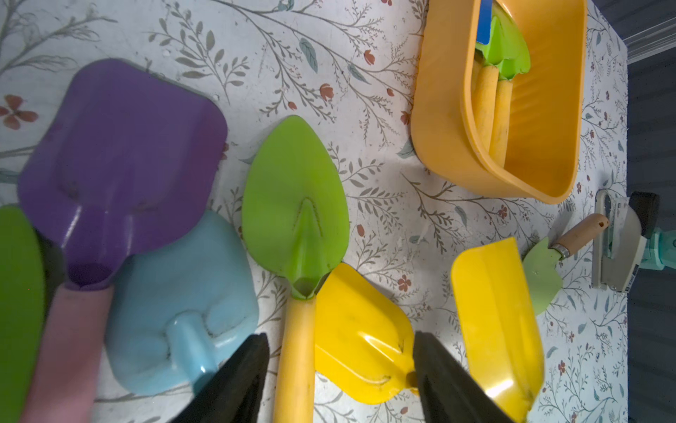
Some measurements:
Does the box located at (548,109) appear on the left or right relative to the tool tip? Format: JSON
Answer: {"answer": "right"}
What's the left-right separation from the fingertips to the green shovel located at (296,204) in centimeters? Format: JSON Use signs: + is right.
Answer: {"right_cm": -2.4}
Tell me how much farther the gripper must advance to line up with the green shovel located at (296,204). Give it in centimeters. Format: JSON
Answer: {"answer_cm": 6.6}
